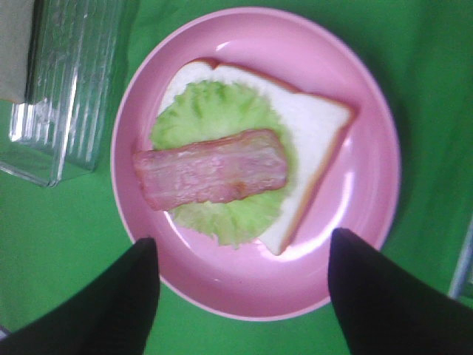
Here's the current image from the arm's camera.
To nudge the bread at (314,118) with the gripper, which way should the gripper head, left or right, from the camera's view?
right
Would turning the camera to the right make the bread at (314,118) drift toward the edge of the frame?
no
